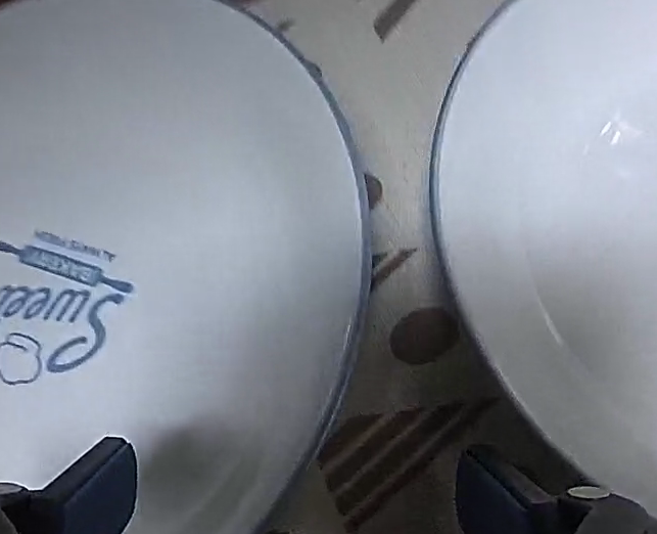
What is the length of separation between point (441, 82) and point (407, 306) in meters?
0.071

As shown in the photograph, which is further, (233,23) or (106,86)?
(106,86)

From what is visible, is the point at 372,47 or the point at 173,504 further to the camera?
the point at 372,47

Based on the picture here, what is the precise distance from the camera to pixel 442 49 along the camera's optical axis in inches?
8.88

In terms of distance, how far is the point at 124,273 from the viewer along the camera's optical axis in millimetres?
215

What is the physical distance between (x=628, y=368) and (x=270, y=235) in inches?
3.85

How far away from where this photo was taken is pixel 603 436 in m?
0.164

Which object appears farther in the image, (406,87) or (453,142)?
(406,87)

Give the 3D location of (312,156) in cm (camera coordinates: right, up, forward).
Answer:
(-0.4, 2.7, 18.5)

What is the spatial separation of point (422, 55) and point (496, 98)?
0.159 ft

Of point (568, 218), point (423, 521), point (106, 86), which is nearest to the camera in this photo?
point (423, 521)

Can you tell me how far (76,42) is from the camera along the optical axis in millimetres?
222

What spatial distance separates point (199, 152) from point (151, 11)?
0.151ft

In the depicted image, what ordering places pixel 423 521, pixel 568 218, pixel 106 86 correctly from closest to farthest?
1. pixel 423 521
2. pixel 568 218
3. pixel 106 86

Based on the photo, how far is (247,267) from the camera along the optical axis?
0.204 meters

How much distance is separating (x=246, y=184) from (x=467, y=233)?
0.063 m

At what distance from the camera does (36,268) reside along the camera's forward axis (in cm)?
22.2

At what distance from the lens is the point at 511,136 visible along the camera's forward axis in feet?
0.610

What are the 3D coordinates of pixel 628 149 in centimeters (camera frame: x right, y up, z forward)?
(8.4, 3.3, 20.0)

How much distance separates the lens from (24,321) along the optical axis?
21.6cm

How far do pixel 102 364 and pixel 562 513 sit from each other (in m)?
0.144

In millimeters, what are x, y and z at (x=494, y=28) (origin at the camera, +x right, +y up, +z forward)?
(43, 62, 188)

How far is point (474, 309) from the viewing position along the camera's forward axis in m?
0.161
